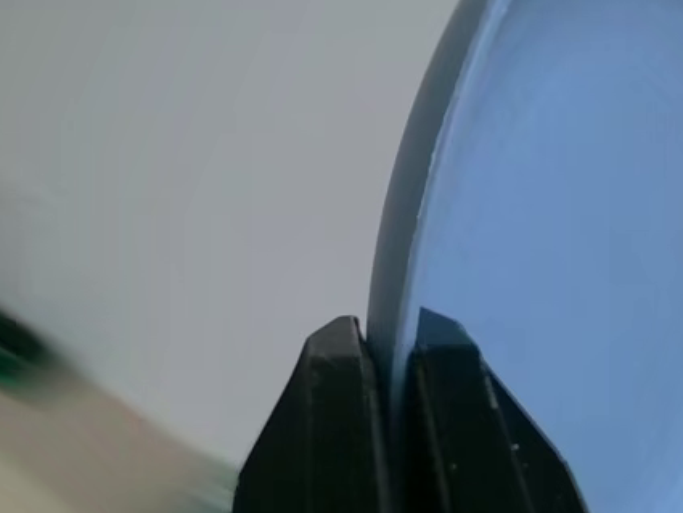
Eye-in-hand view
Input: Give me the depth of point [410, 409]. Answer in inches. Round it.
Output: 3 in
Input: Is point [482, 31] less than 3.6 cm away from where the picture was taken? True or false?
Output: false
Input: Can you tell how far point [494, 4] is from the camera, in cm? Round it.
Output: 8 cm
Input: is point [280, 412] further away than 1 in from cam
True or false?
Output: true
